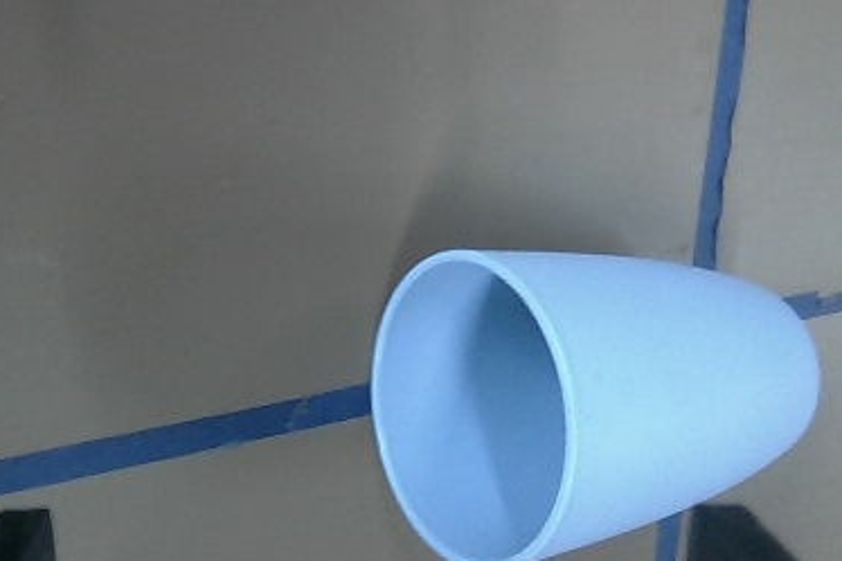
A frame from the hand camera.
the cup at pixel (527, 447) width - 2.8 inches
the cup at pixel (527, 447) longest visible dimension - 4.8 inches
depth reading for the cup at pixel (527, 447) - 11.4 inches
